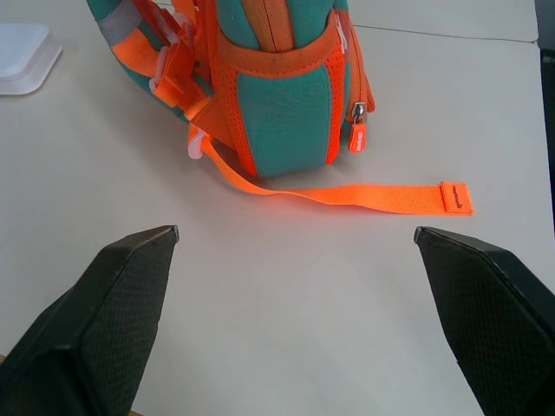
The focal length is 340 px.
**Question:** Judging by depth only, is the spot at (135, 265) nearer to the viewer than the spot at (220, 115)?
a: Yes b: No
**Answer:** a

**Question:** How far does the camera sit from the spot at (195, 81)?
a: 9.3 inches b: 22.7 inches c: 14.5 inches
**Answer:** a

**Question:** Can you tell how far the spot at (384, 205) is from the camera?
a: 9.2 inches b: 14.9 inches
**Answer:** a

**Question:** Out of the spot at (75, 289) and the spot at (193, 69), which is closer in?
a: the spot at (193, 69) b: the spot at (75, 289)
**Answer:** b

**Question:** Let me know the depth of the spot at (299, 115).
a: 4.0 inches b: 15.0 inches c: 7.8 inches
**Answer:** c

